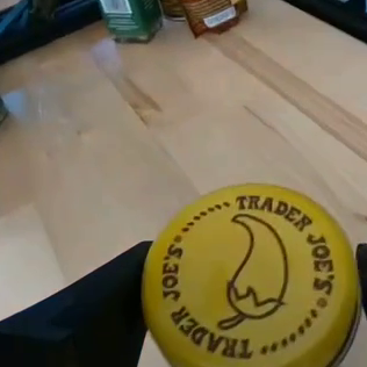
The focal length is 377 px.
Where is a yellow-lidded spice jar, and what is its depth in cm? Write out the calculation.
Location: (250, 288)
Edges: (142, 291), (359, 291)
Span in pixels = 359 - 142 = 217 px
Actual span: about 4.6 cm
Distance from the camera = focal length * actual span / span in pixels = 377 * 4.6 / 217 = 8.0 cm
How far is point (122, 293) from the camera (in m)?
0.08
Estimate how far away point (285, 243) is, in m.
0.08
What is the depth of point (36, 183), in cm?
26.4
